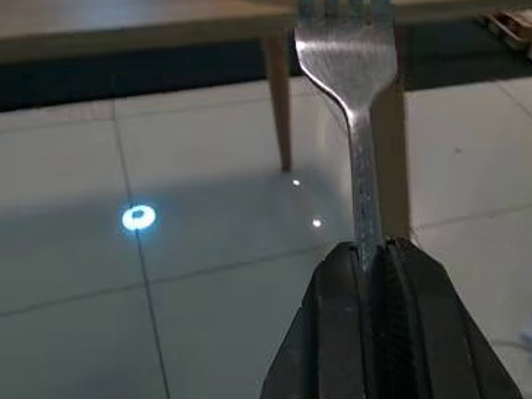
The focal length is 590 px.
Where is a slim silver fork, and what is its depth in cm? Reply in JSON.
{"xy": [346, 45], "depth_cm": 12.9}
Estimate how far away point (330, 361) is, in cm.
7.2
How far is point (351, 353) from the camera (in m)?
0.073
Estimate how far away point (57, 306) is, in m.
0.991
